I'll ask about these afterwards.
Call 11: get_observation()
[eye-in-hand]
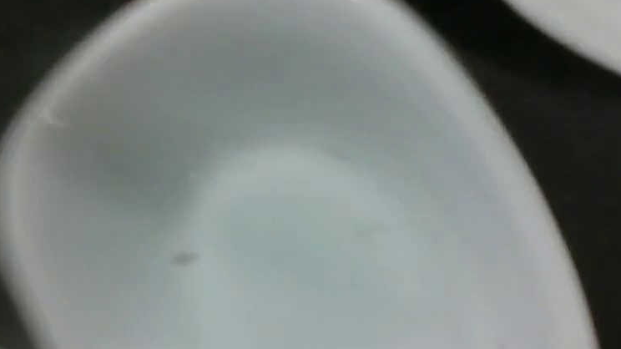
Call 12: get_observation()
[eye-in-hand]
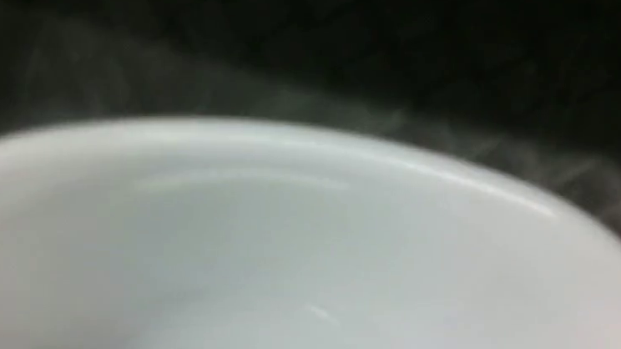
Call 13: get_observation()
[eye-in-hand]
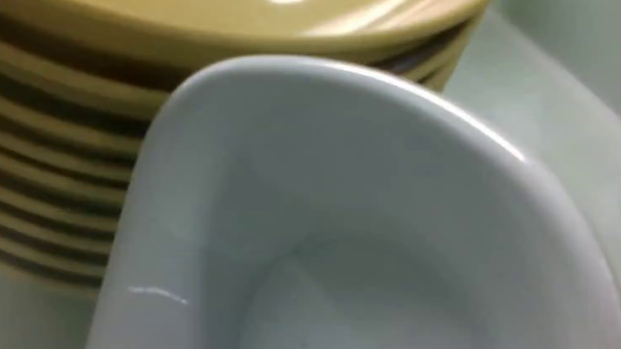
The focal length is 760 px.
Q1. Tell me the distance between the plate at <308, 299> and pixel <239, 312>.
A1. 19 millimetres

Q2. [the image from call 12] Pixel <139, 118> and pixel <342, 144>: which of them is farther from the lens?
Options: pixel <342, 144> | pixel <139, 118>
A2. pixel <139, 118>

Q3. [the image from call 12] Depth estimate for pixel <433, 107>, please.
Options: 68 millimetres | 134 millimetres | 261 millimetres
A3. 134 millimetres

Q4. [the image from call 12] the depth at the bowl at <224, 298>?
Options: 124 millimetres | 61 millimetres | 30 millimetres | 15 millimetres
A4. 124 millimetres

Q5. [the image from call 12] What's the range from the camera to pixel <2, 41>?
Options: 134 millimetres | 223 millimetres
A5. 134 millimetres

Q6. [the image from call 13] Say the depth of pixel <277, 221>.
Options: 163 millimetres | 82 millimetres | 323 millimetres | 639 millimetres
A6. 163 millimetres

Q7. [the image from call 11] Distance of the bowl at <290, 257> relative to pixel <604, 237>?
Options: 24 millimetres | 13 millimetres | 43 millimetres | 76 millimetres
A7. 76 millimetres

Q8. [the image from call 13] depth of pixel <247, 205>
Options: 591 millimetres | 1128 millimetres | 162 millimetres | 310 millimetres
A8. 162 millimetres

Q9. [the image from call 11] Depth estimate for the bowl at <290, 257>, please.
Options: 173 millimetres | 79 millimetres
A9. 173 millimetres

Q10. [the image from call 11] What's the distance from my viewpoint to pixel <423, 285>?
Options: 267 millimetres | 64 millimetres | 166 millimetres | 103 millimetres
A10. 166 millimetres

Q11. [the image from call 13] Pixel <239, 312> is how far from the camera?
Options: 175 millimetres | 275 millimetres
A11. 175 millimetres

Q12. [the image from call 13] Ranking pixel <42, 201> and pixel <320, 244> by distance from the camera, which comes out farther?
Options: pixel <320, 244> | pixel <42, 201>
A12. pixel <42, 201>

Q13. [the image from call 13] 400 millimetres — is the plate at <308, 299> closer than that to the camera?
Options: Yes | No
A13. Yes

